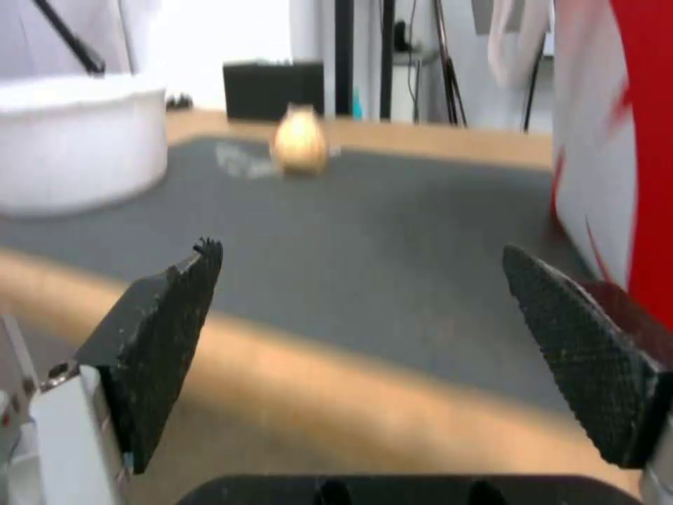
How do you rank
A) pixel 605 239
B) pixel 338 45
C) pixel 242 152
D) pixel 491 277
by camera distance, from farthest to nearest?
pixel 338 45
pixel 242 152
pixel 491 277
pixel 605 239

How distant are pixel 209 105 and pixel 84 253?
0.727 metres

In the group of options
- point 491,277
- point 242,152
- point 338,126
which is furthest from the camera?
point 338,126

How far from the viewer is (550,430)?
0.586ft

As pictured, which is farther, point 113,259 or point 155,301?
point 113,259

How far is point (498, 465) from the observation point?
16.6 cm

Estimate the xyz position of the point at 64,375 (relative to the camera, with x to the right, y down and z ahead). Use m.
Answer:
(-0.055, 0.019, 0.067)

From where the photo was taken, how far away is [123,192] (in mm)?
402

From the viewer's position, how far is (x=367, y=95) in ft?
4.521

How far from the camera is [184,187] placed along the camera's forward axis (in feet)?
1.477

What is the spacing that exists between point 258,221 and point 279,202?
4.8cm

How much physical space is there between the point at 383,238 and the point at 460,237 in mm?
77

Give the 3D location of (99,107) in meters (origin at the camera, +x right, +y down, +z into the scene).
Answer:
(-0.253, -0.113, 0.354)

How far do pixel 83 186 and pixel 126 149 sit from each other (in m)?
0.053

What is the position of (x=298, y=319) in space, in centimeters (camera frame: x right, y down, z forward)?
(-3.0, 3.8, 24.8)

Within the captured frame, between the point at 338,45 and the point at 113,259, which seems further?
the point at 338,45

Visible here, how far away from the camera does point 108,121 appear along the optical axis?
0.366m

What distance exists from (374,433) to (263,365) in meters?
0.076

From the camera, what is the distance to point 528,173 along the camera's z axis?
0.483 meters

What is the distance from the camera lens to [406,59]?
1.787 m

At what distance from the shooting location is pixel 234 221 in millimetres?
370

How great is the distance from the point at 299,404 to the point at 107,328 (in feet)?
0.470

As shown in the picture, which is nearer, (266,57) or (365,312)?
(365,312)
